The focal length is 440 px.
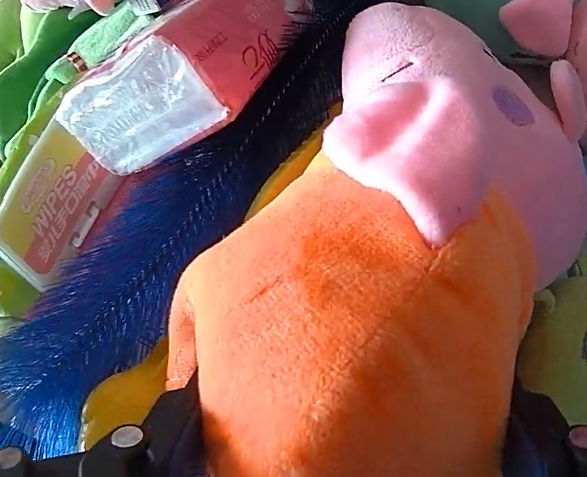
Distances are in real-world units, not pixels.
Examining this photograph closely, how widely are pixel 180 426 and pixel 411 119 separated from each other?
9.3cm

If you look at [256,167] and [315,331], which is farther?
[256,167]

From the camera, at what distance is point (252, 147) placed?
0.199 m

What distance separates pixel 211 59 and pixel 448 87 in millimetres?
84

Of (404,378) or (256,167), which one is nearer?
(404,378)

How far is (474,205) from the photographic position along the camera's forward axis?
3.86 inches

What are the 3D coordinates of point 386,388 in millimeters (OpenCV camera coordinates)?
(17, 29, 78)

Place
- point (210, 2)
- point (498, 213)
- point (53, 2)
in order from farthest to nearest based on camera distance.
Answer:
1. point (53, 2)
2. point (210, 2)
3. point (498, 213)

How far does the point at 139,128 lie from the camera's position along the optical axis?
170mm

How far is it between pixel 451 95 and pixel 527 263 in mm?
51

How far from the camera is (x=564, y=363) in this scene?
133 millimetres

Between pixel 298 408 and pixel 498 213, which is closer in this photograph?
pixel 298 408

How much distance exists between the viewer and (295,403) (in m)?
0.080

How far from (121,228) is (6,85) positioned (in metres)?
0.208

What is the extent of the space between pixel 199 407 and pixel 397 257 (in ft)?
0.187

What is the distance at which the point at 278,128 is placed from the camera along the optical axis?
7.90 inches

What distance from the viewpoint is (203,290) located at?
10.9 cm

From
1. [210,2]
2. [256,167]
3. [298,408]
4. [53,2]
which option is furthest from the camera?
[53,2]

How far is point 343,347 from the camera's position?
8.1 cm

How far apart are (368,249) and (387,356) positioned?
24mm

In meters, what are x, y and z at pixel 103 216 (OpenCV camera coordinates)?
(-0.098, -0.011, 0.211)

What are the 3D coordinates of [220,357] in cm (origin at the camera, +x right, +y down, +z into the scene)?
(-1.7, 2.7, 9.6)

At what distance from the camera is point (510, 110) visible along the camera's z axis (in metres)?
0.124
